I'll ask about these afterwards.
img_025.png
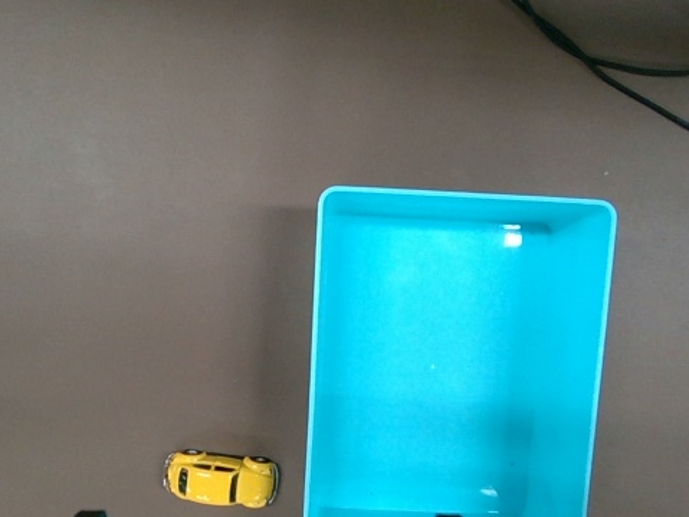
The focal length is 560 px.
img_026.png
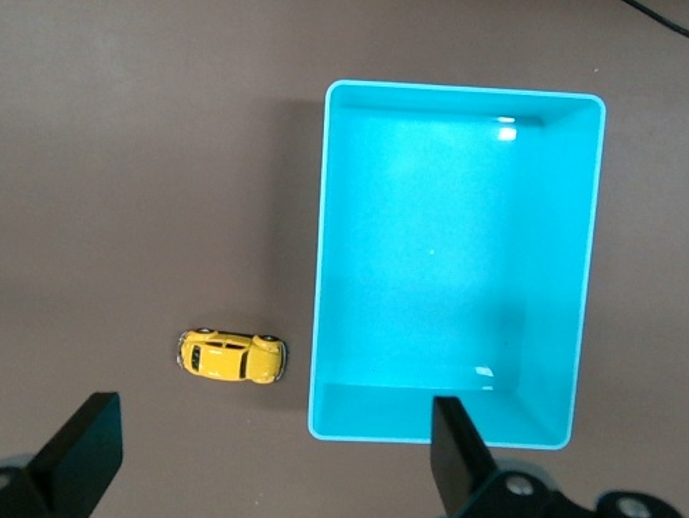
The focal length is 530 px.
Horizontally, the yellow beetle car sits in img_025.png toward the left.
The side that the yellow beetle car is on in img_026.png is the left.
